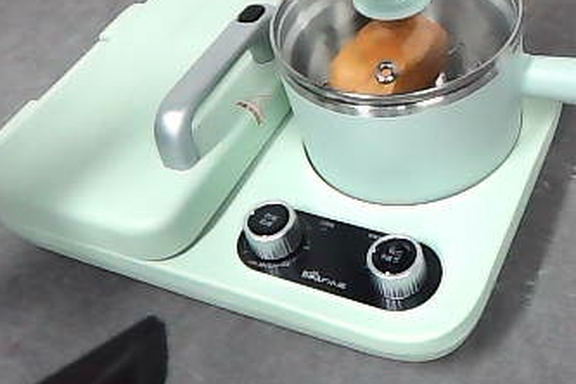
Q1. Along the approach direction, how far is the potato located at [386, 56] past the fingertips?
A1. 35.7 cm

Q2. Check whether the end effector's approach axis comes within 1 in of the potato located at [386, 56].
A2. nope

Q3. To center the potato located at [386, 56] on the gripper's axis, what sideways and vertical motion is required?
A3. left: 0.6 cm, down: 4.4 cm

